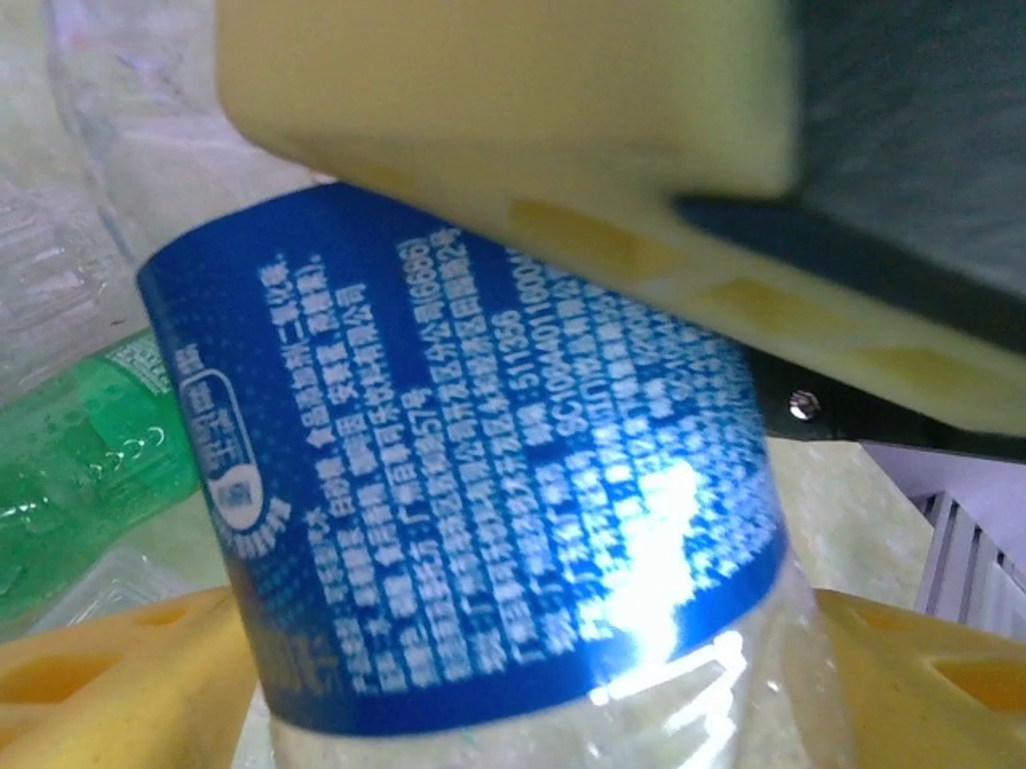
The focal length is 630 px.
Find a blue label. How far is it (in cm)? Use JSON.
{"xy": [492, 497], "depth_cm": 4.7}
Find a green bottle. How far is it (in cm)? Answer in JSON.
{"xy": [93, 444], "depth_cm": 19.4}
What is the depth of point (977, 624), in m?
0.500
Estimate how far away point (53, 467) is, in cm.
18.6
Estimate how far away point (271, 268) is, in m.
0.045
